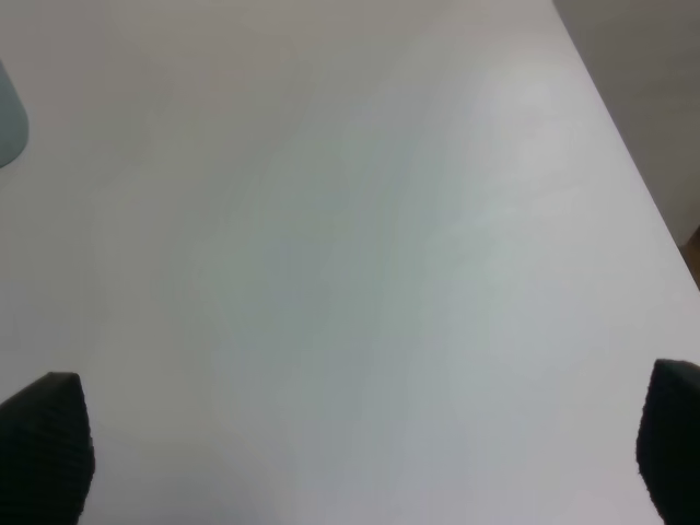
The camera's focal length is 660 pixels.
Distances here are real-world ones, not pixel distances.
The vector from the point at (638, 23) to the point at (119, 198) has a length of 29.7in.
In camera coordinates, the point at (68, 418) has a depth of 4.3in.
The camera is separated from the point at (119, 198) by 17.3in.
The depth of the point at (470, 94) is 20.2in.
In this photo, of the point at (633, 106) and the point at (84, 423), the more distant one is the point at (633, 106).
